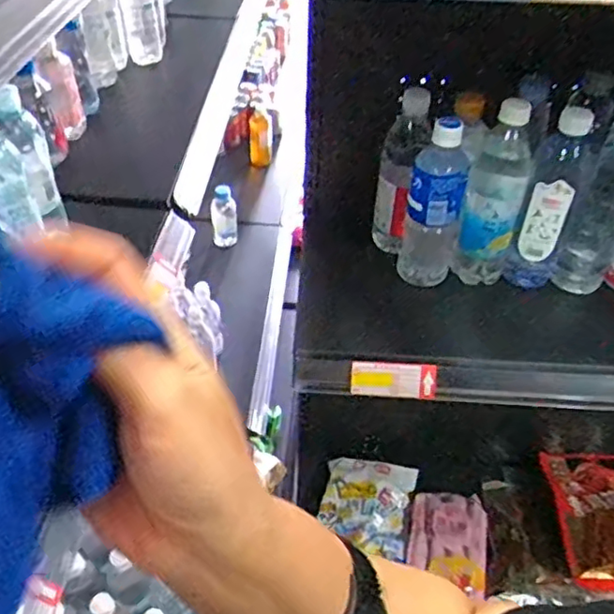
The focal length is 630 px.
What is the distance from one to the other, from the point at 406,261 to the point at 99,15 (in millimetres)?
736

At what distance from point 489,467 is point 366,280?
0.515 meters

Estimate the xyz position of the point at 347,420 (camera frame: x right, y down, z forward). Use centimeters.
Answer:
(8.0, 22.5, 125.4)

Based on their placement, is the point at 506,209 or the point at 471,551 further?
the point at 471,551

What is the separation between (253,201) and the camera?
196.2cm

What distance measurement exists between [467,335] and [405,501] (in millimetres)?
458

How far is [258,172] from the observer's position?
191.2cm

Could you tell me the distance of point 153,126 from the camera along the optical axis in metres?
1.244

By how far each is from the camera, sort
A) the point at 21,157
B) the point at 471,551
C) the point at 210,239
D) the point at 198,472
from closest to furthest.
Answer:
the point at 198,472
the point at 21,157
the point at 471,551
the point at 210,239

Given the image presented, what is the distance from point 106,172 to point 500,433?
2.865 feet

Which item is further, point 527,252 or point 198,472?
point 527,252

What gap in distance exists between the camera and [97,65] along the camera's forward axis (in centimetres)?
113.3

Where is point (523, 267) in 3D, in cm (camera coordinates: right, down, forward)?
(26.0, -4.7, 75.9)

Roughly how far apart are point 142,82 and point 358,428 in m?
0.803

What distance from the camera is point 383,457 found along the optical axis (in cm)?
124.4

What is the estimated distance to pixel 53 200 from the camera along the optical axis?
768 mm

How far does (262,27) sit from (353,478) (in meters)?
1.942

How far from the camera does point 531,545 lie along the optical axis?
1.082 metres

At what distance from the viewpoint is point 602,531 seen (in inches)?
41.35

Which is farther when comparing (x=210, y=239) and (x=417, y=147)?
(x=210, y=239)

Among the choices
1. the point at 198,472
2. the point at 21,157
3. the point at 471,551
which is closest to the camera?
the point at 198,472

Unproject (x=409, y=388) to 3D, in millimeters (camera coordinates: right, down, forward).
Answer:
(112, 90, 694)

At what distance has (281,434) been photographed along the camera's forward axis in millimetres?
1547
